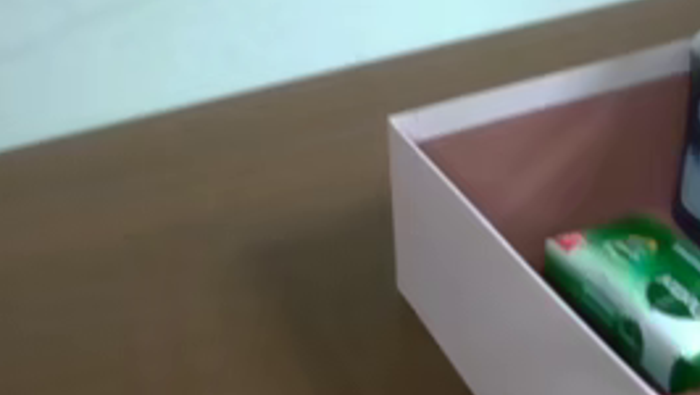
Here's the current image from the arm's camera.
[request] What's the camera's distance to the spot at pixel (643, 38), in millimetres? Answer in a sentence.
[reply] The range from the camera to the spot at pixel (643, 38) is 641 mm.
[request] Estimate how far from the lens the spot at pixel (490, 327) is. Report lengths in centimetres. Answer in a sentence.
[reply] In camera coordinates, the spot at pixel (490, 327) has a depth of 31.8 cm.
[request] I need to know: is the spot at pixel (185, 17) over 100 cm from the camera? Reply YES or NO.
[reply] NO.
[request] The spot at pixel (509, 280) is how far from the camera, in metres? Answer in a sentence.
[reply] The camera sees the spot at pixel (509, 280) at a depth of 0.290 m.
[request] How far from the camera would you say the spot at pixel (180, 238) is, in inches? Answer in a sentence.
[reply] The distance between the lens and the spot at pixel (180, 238) is 18.6 in.
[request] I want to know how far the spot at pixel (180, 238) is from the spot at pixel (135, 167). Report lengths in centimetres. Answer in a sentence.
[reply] The segment joining the spot at pixel (180, 238) and the spot at pixel (135, 167) has a length of 10.0 cm.
